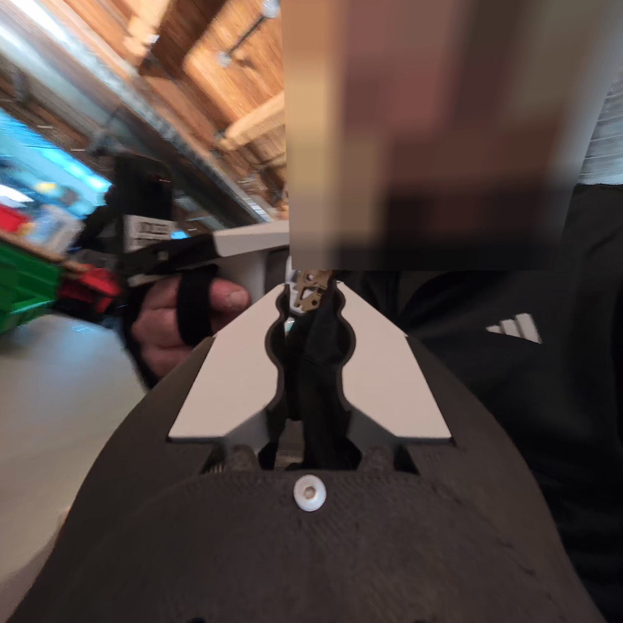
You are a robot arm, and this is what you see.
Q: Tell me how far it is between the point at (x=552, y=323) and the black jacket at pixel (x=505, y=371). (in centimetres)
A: about 5 cm
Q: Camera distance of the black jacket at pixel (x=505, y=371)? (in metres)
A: about 0.22 m
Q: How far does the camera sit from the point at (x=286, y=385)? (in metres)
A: about 0.39 m
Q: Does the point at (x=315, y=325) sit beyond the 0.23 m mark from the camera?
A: yep
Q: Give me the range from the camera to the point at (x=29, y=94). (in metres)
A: about 4.46 m
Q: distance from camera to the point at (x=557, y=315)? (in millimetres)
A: about 217 mm
